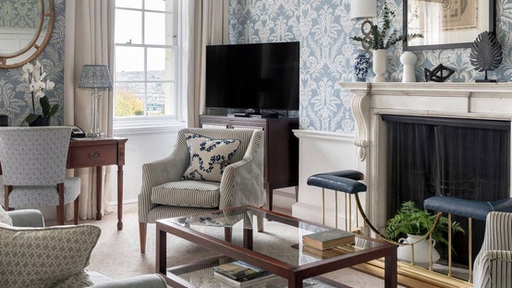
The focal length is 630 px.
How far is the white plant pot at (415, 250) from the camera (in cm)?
388.9
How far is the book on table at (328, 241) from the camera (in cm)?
290.2
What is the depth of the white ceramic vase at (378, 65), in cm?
444.5
